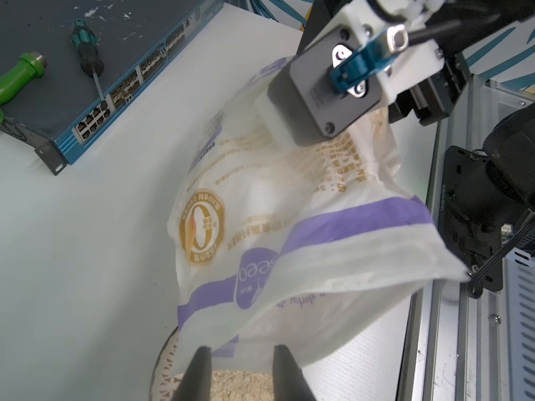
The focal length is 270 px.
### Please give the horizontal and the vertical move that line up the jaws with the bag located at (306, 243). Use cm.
2.5cm right, 2.9cm up

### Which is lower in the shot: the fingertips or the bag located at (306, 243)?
the fingertips

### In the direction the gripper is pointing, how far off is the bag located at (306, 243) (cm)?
2.4cm

